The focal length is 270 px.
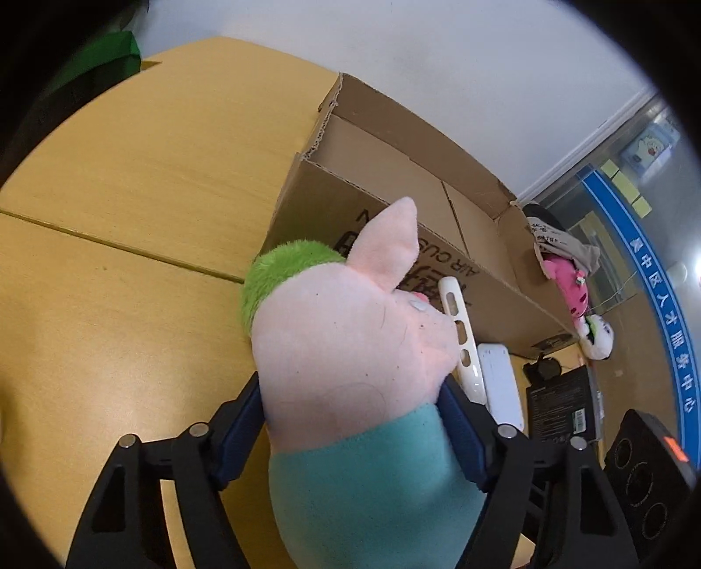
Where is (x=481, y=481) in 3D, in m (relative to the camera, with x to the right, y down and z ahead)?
(0.039, 0.055, 0.061)

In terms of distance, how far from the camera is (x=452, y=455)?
0.276 ft

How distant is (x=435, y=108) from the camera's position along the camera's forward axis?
0.698 metres

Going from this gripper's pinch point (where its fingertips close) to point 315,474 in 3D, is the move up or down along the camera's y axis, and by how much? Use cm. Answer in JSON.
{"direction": "down", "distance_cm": 2.8}

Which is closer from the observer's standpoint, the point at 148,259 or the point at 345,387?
the point at 345,387

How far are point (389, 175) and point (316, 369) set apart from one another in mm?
300

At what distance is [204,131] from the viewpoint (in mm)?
207

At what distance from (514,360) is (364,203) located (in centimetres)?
30.4

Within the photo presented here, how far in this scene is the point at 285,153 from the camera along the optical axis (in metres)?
0.252

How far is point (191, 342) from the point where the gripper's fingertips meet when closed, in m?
0.093

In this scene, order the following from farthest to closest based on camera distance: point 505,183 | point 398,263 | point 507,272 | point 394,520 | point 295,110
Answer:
point 505,183
point 507,272
point 295,110
point 398,263
point 394,520

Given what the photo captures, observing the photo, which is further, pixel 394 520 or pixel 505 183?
pixel 505 183

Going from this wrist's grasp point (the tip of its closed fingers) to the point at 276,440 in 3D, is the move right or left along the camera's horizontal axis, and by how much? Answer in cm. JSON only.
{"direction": "left", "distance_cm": 3.1}

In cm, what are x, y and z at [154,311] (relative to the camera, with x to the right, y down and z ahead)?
(-11.7, 0.6, 12.7)

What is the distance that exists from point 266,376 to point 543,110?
116.7 centimetres

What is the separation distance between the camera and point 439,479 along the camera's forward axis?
0.078 metres

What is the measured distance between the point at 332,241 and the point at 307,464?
0.390 feet

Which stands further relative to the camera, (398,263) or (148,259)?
(148,259)

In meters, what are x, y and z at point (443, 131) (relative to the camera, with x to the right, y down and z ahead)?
(0.322, -0.600, 0.778)

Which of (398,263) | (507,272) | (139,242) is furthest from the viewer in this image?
(507,272)

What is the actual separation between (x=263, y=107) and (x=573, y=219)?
1.199m

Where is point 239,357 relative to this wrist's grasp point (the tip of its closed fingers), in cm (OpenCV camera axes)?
(-6.7, -0.2, 1.6)

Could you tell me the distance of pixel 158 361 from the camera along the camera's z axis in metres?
0.118

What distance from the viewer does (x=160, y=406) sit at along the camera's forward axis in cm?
10.8

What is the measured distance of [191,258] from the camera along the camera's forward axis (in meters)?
0.152

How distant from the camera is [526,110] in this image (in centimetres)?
63.7

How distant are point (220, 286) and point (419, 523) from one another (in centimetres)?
16.5
